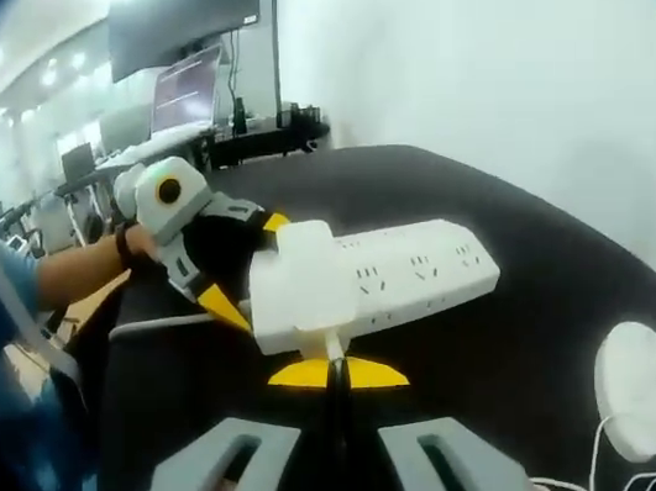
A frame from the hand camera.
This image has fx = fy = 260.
What's the range from the camera to the spot at [172, 281]? Answer in centimeters.
=> 19.2 centimeters
How far is the spot at [172, 281] from the spot at [487, 168]? Answer in centimeters.
=> 64.2 centimeters
What distance is there between the spot at [300, 103] and the spot at [243, 321]? Answer in centimeters.
=> 196.0 centimeters
distance from camera to the spot at [300, 103]? Answer in centimeters.
=> 176.1 centimeters
How far from the camera would you say the spot at [363, 163] is? Answer in centimeters.
=> 57.6 centimeters
Who's closer to the camera, the spot at [541, 352] or the spot at [487, 168]?
=> The spot at [541, 352]
Estimate the distance from the camera to the spot at [389, 350]. Answer in centimeters.
=> 16.7 centimeters
How far away from the viewer does the spot at [243, 321] sit? Answer in centimeters.
=> 16.7 centimeters
